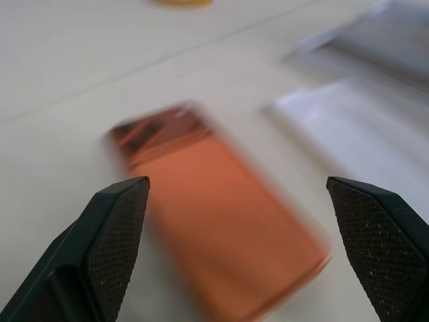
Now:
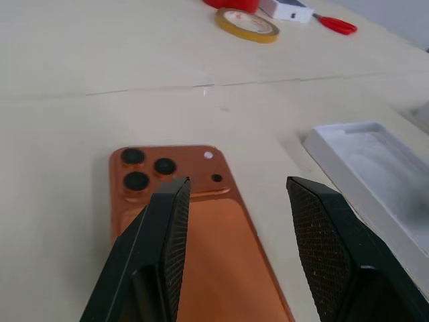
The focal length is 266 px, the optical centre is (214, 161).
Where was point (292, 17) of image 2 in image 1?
out of view
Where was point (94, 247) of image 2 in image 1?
hidden
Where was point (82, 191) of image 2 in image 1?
[110, 151]
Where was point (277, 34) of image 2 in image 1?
out of view
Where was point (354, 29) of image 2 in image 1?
out of view
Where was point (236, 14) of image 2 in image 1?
out of view
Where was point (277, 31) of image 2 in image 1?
out of view
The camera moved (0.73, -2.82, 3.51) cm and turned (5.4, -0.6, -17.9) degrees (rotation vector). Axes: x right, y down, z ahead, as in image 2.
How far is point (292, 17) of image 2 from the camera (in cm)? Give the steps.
Same point in image 1: out of view, so can't triangulate
Depth ≈ 50.9 cm
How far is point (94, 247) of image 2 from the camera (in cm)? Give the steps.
Same point in image 1: hidden, so can't triangulate
Depth ≈ 12.8 cm
